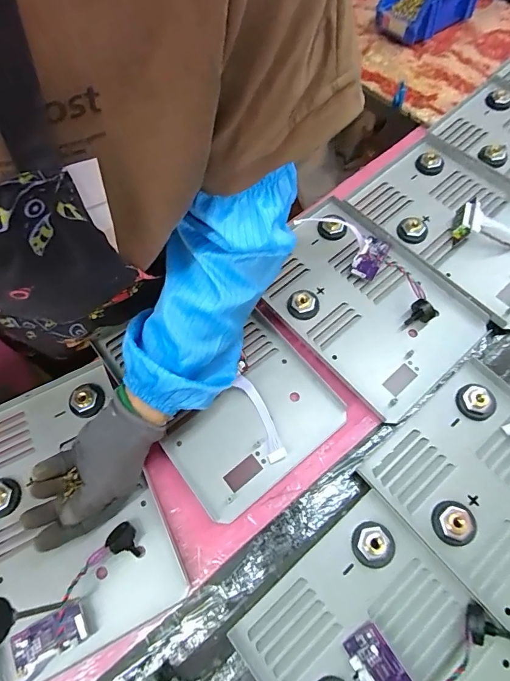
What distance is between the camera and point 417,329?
0.477m

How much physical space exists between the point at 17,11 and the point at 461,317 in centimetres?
49.3

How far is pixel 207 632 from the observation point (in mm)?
367

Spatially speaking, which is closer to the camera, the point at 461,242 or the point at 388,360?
the point at 388,360

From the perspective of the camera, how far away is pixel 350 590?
35.9cm

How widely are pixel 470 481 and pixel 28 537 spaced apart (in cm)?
45.5

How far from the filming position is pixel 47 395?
0.457 m

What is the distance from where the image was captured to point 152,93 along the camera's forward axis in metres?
0.184

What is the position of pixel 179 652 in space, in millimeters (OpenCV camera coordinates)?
(-68, 280, 361)

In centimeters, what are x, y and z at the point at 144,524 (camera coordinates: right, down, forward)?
(-11.2, 18.6, 40.5)

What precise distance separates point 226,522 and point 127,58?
14.89 inches

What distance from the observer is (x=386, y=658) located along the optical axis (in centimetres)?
32.4

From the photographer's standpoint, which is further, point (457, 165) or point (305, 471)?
point (457, 165)

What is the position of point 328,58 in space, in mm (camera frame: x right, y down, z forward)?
(40, -152, 217)

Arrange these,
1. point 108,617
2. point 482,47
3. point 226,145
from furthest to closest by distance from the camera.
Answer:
point 482,47 → point 108,617 → point 226,145

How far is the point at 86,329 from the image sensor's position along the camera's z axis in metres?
0.424

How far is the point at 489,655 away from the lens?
0.339 metres

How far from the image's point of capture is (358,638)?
1.101 feet

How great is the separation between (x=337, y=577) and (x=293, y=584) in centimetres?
4.1

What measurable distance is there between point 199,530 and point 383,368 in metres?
0.264

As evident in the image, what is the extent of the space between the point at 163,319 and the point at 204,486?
0.184m

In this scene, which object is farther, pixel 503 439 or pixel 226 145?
pixel 503 439

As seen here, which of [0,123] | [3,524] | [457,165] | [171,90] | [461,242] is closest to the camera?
[0,123]
